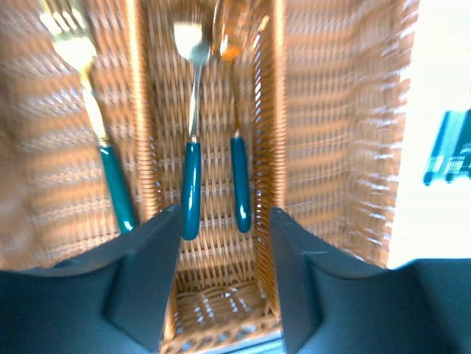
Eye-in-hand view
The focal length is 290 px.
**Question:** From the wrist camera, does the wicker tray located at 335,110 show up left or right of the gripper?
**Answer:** Right

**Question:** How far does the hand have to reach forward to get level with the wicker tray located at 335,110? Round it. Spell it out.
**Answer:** Thirteen centimetres

